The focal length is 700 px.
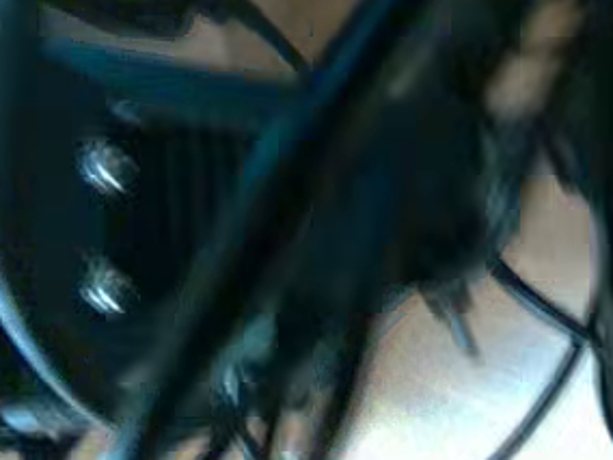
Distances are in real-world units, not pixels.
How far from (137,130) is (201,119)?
1.1cm

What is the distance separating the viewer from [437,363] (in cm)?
54.8

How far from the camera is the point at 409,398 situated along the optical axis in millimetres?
605

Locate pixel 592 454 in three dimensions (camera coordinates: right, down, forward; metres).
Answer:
(0.166, 0.131, 0.379)

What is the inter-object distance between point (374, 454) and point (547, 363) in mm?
339

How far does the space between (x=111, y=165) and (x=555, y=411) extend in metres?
0.359

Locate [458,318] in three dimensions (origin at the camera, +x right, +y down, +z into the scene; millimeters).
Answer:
(112, 65, 504)

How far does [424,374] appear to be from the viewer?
571 mm

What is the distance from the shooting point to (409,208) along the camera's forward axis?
0.362 feet

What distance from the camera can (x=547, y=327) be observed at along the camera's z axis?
0.405 m

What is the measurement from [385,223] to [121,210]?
0.043 m

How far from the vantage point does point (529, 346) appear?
0.425 m

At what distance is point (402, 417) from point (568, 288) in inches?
11.21

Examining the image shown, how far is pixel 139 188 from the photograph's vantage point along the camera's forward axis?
0.404 feet

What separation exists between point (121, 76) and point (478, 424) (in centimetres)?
43.8

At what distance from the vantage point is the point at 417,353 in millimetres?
574

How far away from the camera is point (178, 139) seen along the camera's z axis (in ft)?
0.407

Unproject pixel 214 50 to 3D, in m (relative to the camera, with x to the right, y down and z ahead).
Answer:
(-0.115, -0.237, 0.997)
